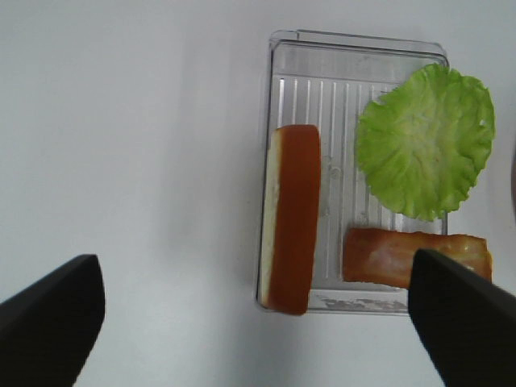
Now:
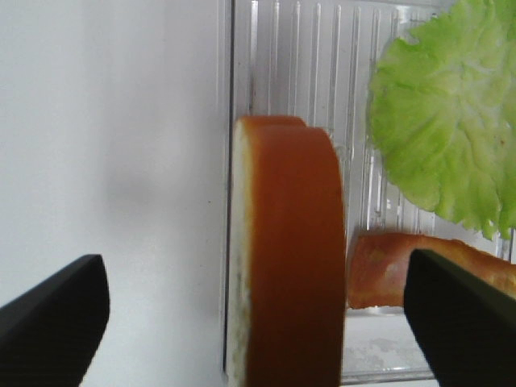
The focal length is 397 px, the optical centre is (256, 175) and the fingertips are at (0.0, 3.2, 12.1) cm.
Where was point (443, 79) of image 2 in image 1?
[401, 125]
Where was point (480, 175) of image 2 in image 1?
[427, 183]
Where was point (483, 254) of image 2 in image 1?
[432, 235]
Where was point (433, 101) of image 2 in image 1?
[396, 139]
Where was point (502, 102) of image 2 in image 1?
[435, 136]
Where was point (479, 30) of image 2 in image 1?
[421, 95]
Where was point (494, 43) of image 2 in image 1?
[429, 102]
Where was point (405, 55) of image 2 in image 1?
[377, 111]
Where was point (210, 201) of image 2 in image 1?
[249, 202]
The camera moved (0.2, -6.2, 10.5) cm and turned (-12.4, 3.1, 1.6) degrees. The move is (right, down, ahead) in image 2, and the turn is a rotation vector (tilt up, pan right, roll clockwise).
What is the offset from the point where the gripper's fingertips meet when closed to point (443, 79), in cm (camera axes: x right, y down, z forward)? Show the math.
Same point in image 1: (401, 125)
Lens distortion: small
With the camera's turn undone = (401, 125) rotated by (12.4, -3.1, -1.6) degrees = (381, 32)
Parallax in x = 381 - 443 = -62 px
Pixels from centre = 381 - 256 = 125 px
Depth = (focal length * move right - pixels from centre * move ahead) / parallax = (397 * 0.2 - 125 * 10.5) / (-62) = (79.4 - 1312.5) / (-62) = -1233.1 / (-62) = 19.9 cm
Right of the camera = (x - centre x) * depth / focal length = (443 - 256) * 19.9 / 397 = 9.4 cm
Down from the camera = (y - centre y) * depth / focal length = (79 - 175) * 19.9 / 397 = -4.8 cm
From the fingertips = (right, down, depth) - fingertips = (9.4, -4.8, 19.9) - (0.0, 3.2, 12.1) = (9.4, -8.0, 7.8) cm
Between the fingers? no
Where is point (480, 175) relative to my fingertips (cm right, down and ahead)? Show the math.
Same point in image 1: (427, 183)
Lens distortion: small
With the camera's turn undone = (427, 183) rotated by (12.4, -3.1, -1.6) degrees = (404, 92)
Parallax in y = 92 - 175 = -83 px
Pixels from centre = 92 - 175 = -83 px
Depth = (focal length * move down - pixels from centre * move ahead) / parallax = (397 * (-6.2) - (-83) * 10.5) / (-83) = (-2461.4 - (-871.5)) / (-83) = -1589.9 / (-83) = 19.2 cm
Right of the camera = (x - centre x) * depth / focal length = (480 - 256) * 19.2 / 397 = 10.8 cm
Down from the camera = (y - centre y) * depth / focal length = (175 - 175) * 19.2 / 397 = 0.0 cm
From the fingertips = (right, down, depth) - fingertips = (10.8, 0.0, 19.2) - (0.0, 3.2, 12.1) = (10.8, -3.2, 7.1) cm
Between the fingers? no
